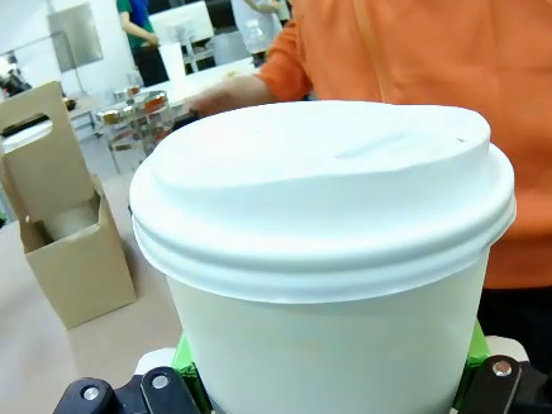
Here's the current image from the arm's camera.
<question>Tell me the distance from the viewpoint to pixel x=198, y=32. (Unit: feet) Just the number.</question>
<answer>16.0</answer>
<question>Determine the additional camera distance of pixel x=208, y=53 over pixel x=448, y=84. (Unit: feet) Just the number.</question>
<answer>16.0</answer>
<question>I'd like the distance from the camera to pixel x=100, y=3. (Unit: feet) Just the number.</question>
<answer>18.1</answer>
<question>distance from camera to pixel x=0, y=20 in feet? Just the number.</question>
<answer>16.1</answer>
<question>Give me the direct distance from pixel x=0, y=20 to pixel x=100, y=3. (Unit: feet) Just the number.</question>
<answer>4.6</answer>
<question>how far apart pixel x=448, y=84 and pixel x=208, y=53
(Unit: feet) Just the number.</question>
<answer>17.2</answer>
<question>depth from camera for pixel x=538, y=85
(Unit: feet) Just the number.</question>
<answer>0.8</answer>
<question>Need depth of pixel x=20, y=376 from the camera. (Unit: feet) Just the number.</question>
<answer>1.2</answer>
